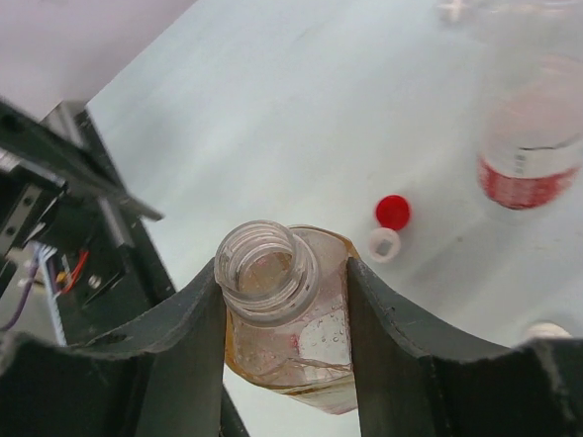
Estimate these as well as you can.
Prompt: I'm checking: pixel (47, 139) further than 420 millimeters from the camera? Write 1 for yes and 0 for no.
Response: 0

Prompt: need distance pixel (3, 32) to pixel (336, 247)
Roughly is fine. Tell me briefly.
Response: About 688 millimeters.

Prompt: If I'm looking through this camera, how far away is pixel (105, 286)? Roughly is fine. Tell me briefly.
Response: Pixel (105, 286) sits about 460 millimeters away.

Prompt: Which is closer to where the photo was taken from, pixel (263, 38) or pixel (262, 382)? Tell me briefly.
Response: Pixel (262, 382) is the nearer one.

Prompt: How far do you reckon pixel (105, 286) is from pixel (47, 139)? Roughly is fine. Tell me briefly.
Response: ~308 millimeters

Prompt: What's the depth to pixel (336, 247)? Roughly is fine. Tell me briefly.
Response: Estimated at 146 millimeters.

